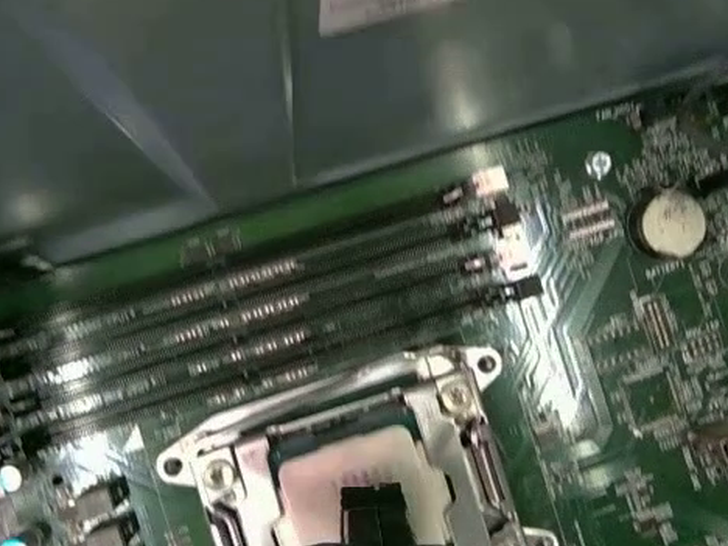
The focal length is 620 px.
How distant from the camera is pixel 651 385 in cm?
18.9

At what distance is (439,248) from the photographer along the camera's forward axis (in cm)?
18.0

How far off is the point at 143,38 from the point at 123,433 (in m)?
0.133

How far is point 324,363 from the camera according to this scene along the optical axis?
176 millimetres

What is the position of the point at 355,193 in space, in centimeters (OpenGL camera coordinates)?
(-0.3, 2.3, -18.0)

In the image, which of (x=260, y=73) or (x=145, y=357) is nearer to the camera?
(x=260, y=73)

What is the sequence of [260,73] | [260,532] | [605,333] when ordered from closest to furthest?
[260,73] → [260,532] → [605,333]

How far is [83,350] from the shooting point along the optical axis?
6.67 inches

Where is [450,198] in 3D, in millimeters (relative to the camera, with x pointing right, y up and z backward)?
(25, 21, -179)

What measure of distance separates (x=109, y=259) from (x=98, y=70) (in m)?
0.111

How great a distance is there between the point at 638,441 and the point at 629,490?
0.015m

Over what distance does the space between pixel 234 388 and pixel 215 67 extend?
4.42 inches

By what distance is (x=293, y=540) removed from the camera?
0.168 metres

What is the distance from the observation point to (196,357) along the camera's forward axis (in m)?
0.173

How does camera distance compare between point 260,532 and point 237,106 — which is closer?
point 237,106

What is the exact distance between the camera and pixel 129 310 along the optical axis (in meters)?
0.172

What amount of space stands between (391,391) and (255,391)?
0.038 m

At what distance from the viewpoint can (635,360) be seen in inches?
7.42

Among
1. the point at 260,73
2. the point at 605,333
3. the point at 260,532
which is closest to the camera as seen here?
the point at 260,73

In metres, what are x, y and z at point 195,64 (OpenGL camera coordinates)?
(-0.021, 0.027, -0.077)

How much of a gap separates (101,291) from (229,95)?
10.2cm

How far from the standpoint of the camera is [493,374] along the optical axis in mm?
183

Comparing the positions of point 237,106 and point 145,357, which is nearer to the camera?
point 237,106
